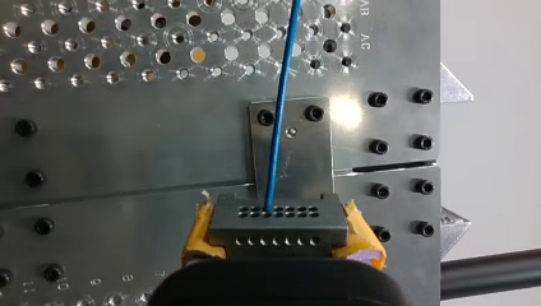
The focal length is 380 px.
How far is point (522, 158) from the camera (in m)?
0.299
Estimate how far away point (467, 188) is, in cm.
30.2
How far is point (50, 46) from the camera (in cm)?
21.8
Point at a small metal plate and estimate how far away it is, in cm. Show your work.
Location: (299, 231)
Edge pixels: (211, 226), (346, 226)
Size in pixels = 346 − 211 = 135 px
Real size ≈ 4.0 cm
Distance = focal length × real size ÷ size in pixels = 380 × 4.0 ÷ 135 = 11.3 cm
